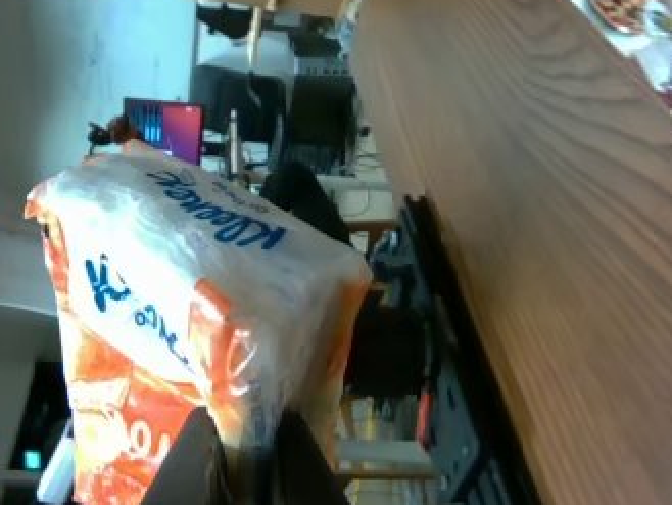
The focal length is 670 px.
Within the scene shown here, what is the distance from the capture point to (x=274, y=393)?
0.084 m

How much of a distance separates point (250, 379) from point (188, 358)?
0.039ft

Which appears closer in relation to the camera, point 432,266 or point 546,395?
point 546,395

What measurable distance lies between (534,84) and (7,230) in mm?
338

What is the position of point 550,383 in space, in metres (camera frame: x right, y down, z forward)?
(0.116, 0.071, 0.387)

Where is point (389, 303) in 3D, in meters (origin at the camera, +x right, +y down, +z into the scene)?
(0.037, 0.037, 0.503)

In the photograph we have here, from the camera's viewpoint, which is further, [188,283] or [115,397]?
[115,397]

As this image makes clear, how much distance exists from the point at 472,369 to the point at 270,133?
313.4cm

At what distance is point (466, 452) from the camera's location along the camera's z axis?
1.406 feet

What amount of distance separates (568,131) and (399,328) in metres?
0.177

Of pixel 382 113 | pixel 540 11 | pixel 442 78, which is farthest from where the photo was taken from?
pixel 382 113

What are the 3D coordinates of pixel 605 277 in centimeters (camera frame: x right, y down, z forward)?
(13.2, 1.1, 34.7)

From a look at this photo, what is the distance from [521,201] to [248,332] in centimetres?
37.9

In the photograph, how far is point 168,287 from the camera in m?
0.092

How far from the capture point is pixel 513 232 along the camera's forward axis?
1.451 feet

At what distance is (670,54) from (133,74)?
3.622m

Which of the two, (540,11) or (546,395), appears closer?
(546,395)

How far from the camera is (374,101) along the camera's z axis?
2.662ft

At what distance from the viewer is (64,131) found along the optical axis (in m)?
3.657

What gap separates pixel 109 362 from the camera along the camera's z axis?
0.109 m

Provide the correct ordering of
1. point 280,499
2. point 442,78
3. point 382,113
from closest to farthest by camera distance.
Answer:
point 280,499
point 442,78
point 382,113

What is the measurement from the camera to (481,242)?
488mm

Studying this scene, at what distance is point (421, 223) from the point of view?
57.9 centimetres
